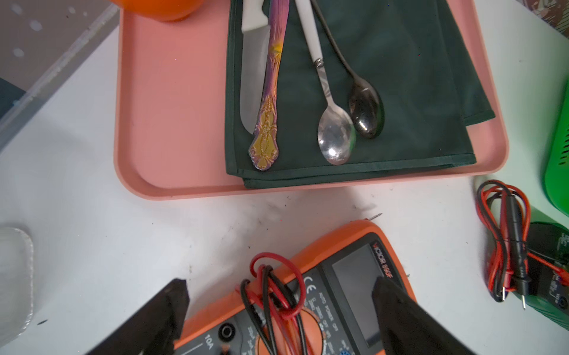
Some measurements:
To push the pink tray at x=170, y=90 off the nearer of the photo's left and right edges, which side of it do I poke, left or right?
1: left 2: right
2: right
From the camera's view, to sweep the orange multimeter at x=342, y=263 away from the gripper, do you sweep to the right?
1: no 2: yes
2: yes
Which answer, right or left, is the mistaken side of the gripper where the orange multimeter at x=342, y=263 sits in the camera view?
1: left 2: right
1: left
